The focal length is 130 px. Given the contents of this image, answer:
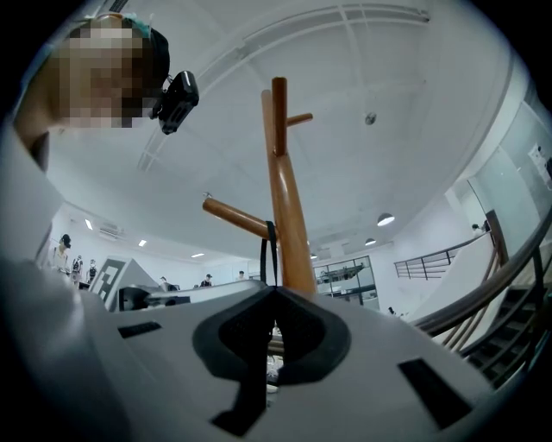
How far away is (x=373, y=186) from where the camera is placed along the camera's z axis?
3.28 m

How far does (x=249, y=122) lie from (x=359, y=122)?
203.9 cm

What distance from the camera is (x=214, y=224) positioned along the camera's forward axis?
3.65m

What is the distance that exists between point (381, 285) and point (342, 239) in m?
3.07

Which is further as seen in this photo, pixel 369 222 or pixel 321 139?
pixel 369 222

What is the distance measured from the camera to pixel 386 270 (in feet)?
16.77

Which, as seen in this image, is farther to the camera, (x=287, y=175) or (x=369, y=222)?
(x=369, y=222)

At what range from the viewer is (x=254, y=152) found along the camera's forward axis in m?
2.43

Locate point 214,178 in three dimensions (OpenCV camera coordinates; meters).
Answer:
(-1.485, -1.022, 2.816)

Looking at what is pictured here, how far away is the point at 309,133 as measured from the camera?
2196mm

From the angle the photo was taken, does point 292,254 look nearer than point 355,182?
Yes

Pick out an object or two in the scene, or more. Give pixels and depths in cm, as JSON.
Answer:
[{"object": "thin black umbrella strap", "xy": [270, 227], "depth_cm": 12.2}]

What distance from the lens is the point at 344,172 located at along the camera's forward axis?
3.00 m

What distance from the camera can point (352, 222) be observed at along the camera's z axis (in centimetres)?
508.5

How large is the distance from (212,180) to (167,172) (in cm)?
108.3

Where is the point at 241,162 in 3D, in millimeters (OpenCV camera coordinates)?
(-759, -1263, 2604)

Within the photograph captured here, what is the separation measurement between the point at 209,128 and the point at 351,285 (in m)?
7.95

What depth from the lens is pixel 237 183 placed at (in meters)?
3.09
